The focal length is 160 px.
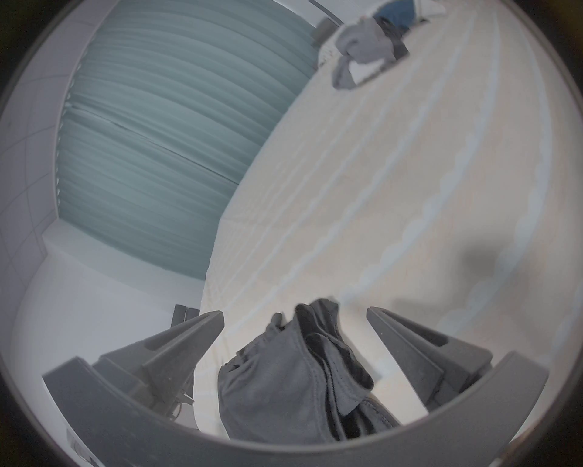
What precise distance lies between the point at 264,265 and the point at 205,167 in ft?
4.710

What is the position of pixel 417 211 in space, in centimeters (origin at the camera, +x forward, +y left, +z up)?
(11.9, -11.4, 2.1)

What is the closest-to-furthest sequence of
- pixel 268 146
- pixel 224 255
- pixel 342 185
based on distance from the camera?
1. pixel 342 185
2. pixel 224 255
3. pixel 268 146

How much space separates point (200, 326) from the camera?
6.5 cm

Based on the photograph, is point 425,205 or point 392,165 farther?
point 392,165

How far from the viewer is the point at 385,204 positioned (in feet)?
0.492

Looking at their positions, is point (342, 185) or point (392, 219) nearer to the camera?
point (392, 219)

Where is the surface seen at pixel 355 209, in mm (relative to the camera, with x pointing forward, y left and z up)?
(181, -78, 29)

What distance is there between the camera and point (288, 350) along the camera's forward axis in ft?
0.506

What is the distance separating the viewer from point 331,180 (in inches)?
9.50

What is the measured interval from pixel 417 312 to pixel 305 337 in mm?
104

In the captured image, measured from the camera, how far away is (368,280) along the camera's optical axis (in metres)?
0.138

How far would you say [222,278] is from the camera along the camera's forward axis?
54.1cm

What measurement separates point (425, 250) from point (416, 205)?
43 millimetres

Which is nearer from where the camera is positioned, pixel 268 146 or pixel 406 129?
pixel 406 129

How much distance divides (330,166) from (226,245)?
0.609 meters

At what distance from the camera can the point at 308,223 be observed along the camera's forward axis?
9.78 inches

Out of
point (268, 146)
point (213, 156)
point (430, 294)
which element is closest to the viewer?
point (430, 294)

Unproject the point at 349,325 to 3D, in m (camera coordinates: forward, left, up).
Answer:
(0.133, -0.057, -0.088)

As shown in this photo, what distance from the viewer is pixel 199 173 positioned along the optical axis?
1.331m

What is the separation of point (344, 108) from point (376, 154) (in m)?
0.208

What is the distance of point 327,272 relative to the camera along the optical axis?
7.19 inches
